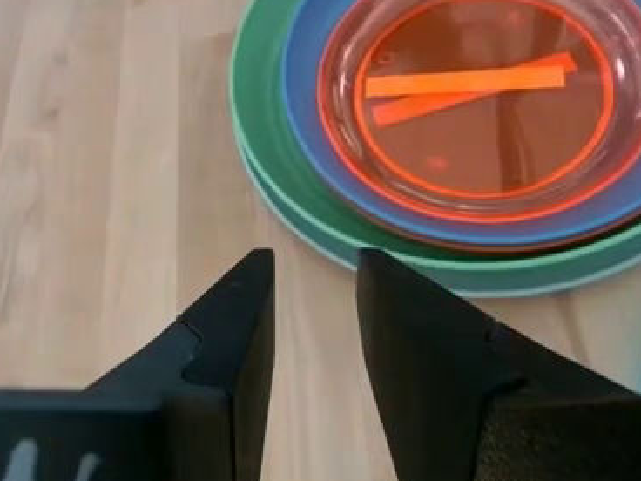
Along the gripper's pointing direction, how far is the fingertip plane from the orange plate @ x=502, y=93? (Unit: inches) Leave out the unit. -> 7.1
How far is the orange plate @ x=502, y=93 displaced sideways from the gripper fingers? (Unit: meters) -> right by 0.107
